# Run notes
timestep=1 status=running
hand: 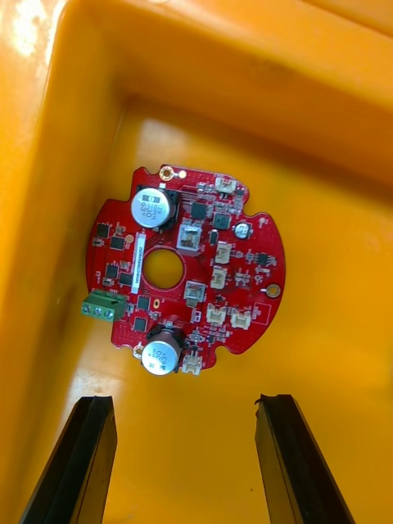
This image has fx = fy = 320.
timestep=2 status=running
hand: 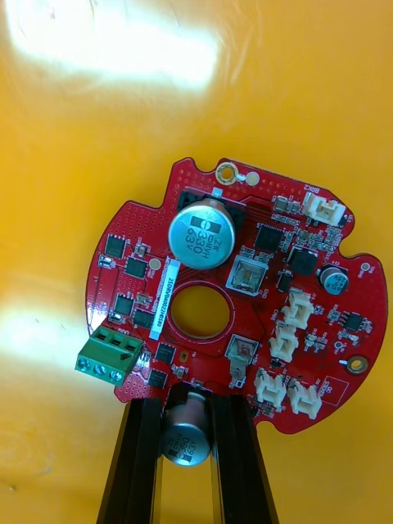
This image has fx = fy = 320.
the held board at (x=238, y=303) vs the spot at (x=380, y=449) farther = spot at (x=380, y=449)
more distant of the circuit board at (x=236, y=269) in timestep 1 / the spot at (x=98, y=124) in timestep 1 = circuit board at (x=236, y=269) in timestep 1
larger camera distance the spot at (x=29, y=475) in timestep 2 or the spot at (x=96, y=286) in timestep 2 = spot at (x=29, y=475) in timestep 2
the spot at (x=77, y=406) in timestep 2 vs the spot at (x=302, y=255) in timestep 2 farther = spot at (x=77, y=406) in timestep 2
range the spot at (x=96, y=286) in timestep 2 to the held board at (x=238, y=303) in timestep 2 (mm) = 44
